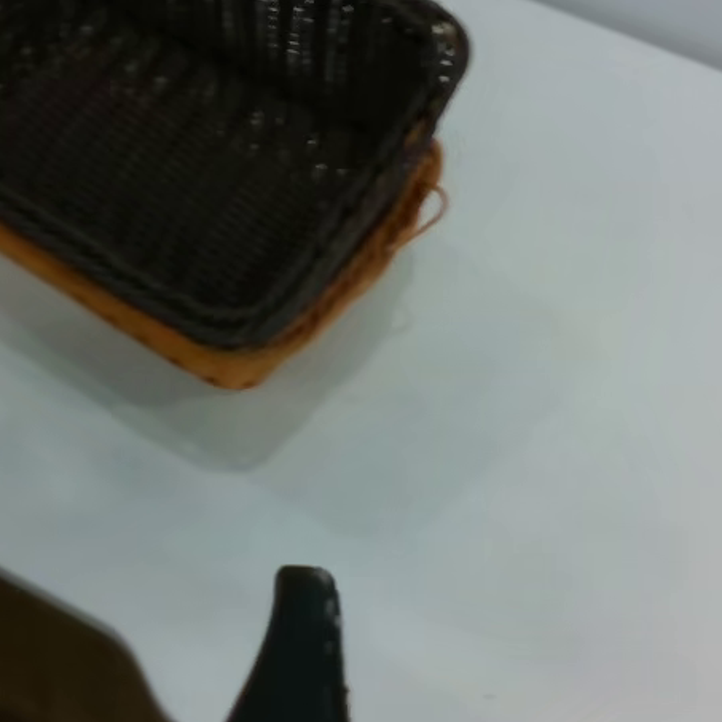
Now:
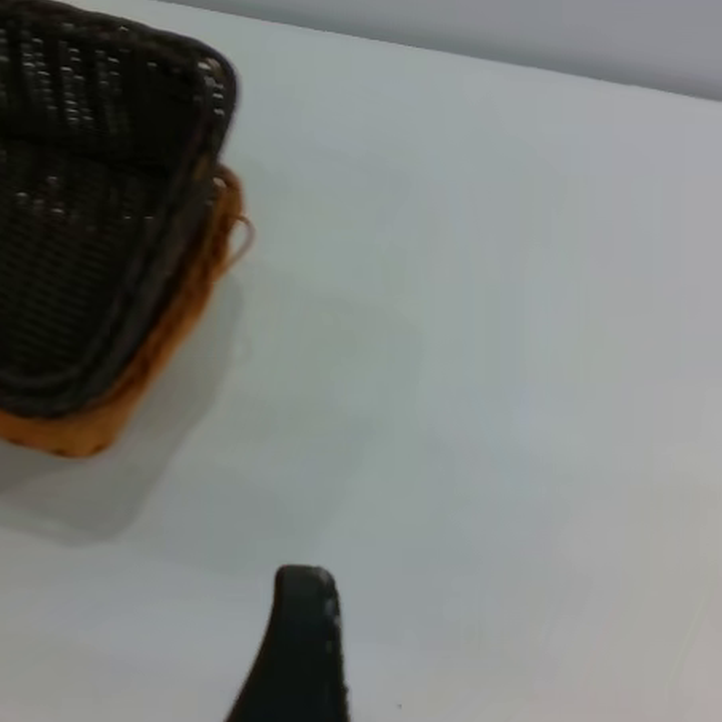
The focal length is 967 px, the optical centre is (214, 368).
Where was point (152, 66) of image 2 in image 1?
[386, 22]
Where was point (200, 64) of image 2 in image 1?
[434, 28]
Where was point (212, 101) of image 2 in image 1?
[440, 67]
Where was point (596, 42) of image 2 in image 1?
out of view
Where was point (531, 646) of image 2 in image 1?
[638, 673]
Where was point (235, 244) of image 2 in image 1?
[426, 214]
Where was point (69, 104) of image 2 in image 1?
[292, 45]
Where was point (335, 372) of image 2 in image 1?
[496, 361]
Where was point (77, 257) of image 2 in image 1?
[266, 197]
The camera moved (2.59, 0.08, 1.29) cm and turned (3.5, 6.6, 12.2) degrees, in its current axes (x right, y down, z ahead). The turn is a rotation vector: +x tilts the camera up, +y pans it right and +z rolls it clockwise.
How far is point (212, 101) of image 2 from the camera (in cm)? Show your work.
Match in image 1: (440, 67)
Lens distortion: small
With the camera's turn undone = (440, 67) rotated by (-3.5, -6.6, -12.2) degrees = (263, 107)
Disparity in x = 263 - 212 = 51 px
Pixels from centre = 263 - 214 = 49 px
Depth = (focal length × move right - pixels from centre × move ahead) / disparity = (967 × 2.59 - 49 × 1.29) / 51 = (2504.53 - 63.21) / 51 = 2441.32 / 51 = 47.9 cm
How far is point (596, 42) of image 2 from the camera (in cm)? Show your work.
Match in image 1: out of view, so can't triangulate
Estimated depth ≈ 68.8 cm
